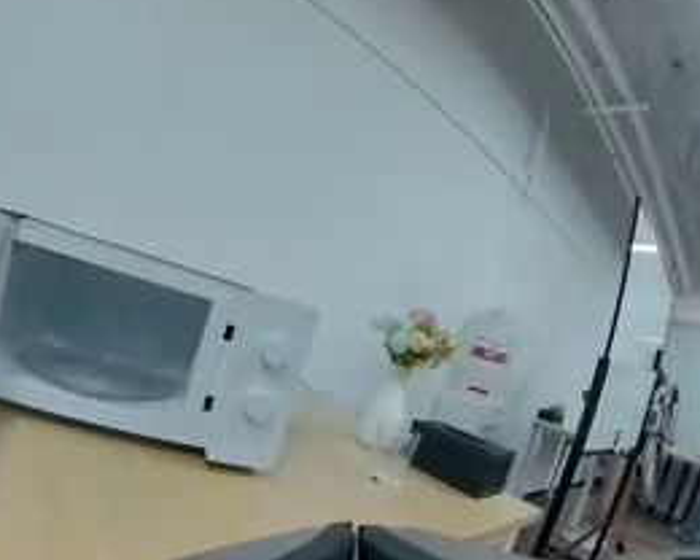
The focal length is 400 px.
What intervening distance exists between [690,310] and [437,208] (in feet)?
15.044

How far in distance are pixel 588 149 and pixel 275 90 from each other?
9.419 feet

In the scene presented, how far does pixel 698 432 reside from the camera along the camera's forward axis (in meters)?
3.749

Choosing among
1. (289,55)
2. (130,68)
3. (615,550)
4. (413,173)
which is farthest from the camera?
(615,550)

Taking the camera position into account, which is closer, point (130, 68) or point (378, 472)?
point (378, 472)

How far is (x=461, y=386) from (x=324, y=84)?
5.311ft

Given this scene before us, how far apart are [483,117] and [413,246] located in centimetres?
93.6

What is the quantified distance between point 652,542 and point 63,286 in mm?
4237

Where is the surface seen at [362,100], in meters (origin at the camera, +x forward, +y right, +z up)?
(1.657, 0.050, 0.754)

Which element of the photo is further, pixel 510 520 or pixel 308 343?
pixel 510 520

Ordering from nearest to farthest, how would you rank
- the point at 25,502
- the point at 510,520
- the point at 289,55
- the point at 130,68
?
the point at 25,502 → the point at 510,520 → the point at 130,68 → the point at 289,55

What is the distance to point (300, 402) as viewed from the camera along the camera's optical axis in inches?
44.21

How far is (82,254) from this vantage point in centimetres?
47.1

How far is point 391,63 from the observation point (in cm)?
174.2

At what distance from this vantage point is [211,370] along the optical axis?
0.535m

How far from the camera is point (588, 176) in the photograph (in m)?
3.147

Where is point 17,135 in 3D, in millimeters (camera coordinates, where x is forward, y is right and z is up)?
(911, -896, 414)

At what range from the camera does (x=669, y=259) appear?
3.914m

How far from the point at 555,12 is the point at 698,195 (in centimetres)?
360.4

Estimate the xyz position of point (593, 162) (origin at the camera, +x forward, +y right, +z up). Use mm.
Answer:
(3198, 2095, 1054)

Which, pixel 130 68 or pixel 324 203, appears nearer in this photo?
pixel 130 68

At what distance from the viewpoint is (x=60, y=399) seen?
45.8 cm

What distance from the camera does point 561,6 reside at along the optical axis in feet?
5.840
